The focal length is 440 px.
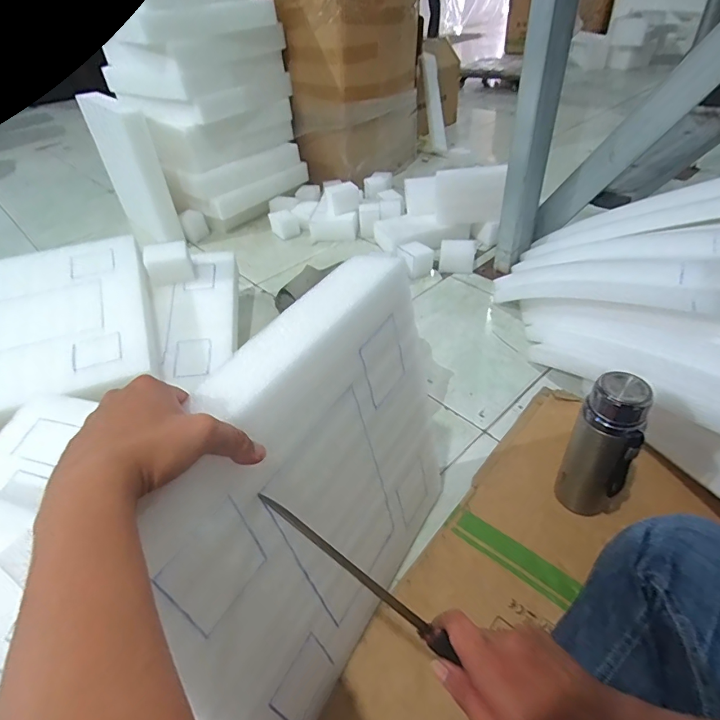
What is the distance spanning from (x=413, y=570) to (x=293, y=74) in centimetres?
159.8

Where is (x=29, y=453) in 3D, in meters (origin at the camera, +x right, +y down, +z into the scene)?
(-0.521, 0.148, 0.690)

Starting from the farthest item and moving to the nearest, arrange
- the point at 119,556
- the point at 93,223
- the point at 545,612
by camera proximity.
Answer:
the point at 93,223 > the point at 545,612 > the point at 119,556

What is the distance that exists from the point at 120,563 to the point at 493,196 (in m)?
1.377

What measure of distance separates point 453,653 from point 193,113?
1522 mm

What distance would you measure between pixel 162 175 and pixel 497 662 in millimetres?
1512

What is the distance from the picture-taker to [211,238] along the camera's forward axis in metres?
1.589

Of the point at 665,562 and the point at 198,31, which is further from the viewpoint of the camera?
the point at 198,31

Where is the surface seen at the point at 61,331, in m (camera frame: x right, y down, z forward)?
(-0.592, -0.056, 0.869)

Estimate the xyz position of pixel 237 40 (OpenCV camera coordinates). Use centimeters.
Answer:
(-38.1, -99.3, 136.2)

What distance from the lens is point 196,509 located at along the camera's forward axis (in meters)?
0.318

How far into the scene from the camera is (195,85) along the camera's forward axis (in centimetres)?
131.8

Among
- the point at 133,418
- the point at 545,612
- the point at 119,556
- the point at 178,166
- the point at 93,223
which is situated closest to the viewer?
the point at 119,556

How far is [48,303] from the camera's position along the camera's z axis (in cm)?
91.6

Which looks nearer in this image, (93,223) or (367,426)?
(367,426)

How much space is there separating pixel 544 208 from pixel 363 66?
2.671 ft

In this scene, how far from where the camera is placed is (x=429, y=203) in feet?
4.439

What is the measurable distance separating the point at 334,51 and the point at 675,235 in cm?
124.6

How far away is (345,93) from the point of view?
4.943ft

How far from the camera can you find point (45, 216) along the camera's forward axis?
72.98 inches

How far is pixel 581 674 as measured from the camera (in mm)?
320

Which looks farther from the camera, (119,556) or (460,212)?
(460,212)

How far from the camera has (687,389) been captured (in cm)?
59.8
